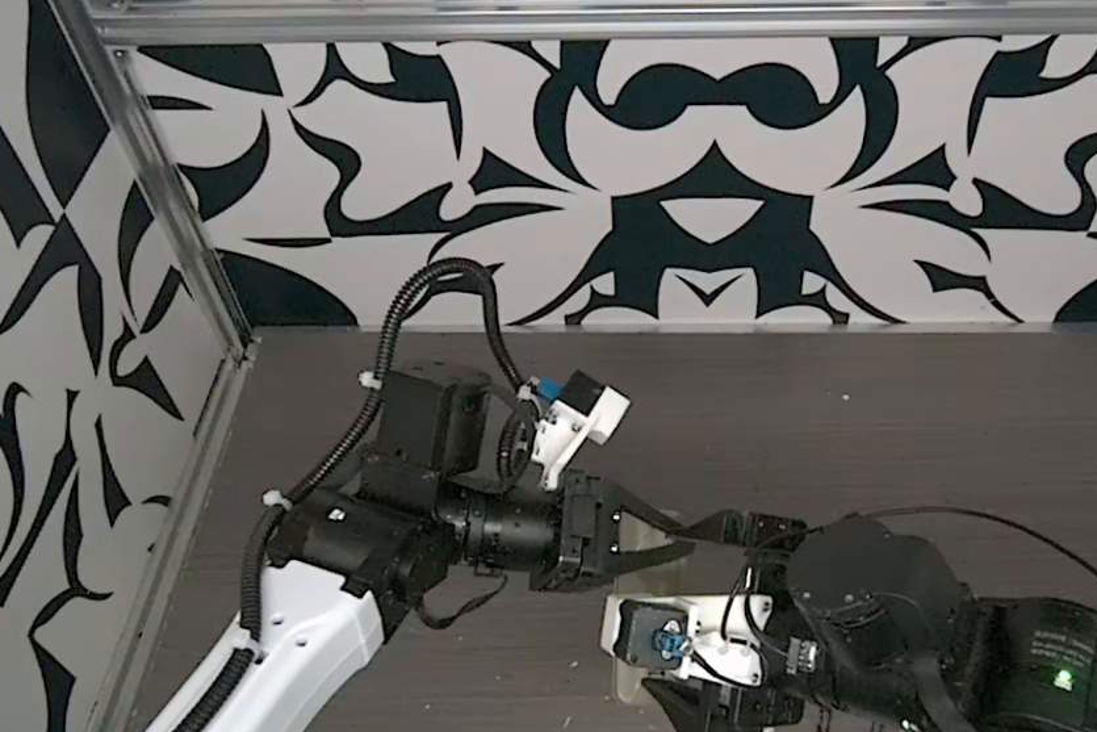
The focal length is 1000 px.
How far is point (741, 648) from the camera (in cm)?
52.6
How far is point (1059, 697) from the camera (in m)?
0.446
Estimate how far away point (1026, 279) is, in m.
1.220
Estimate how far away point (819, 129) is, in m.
1.072
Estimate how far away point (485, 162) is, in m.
1.099
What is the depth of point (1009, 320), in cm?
127.2
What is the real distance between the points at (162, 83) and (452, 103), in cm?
28.9
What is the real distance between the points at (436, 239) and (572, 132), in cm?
22.3
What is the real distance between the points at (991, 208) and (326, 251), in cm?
78.4
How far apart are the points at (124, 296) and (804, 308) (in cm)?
77.4
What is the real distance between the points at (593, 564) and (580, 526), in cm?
2.8
